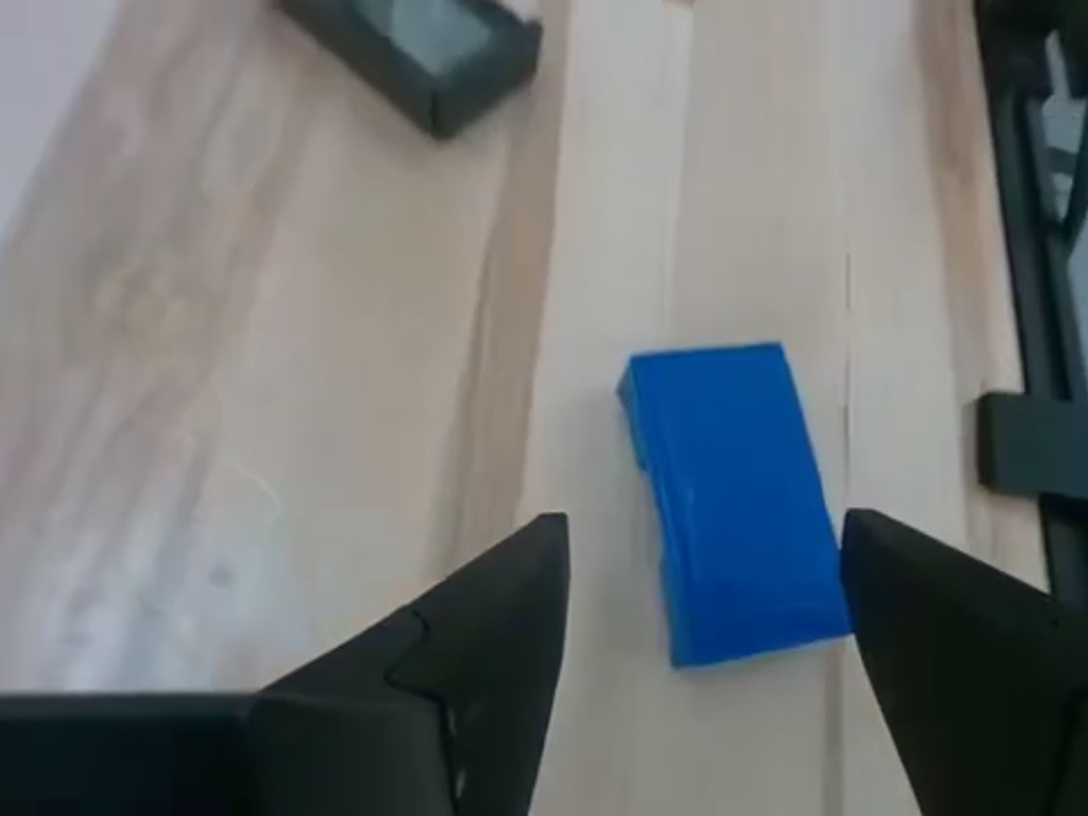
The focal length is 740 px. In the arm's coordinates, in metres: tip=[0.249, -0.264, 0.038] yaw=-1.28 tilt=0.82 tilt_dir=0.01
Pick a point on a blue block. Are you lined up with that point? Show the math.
Blue block: pixel (735, 499)
Spot straight below the gripper: (621, 609)
Offset right in the picture ≈ 0.019 m
Offset up in the picture ≈ 0.021 m
Picture right, in the arm's axes = (cos(yaw), sin(yaw)) = (cos(-1.28), sin(-1.28)) = (0.287, -0.958)
Picture up, in the arm's axes = (-sin(yaw), cos(yaw)) = (0.958, 0.287)
Move = offset right × picture right + offset up × picture up = 0.019 × (0.287, -0.958) + 0.021 × (0.958, 0.287) = (0.026, -0.012) m
New position = tip + move = (0.249, -0.264) + (0.026, -0.012) = (0.275, -0.276) m
Distance to move = √(0.026² + (-0.012)²) = 0.029 m
Lined up (within 0.02 m)? 0.029 ≥ 0.02, so no
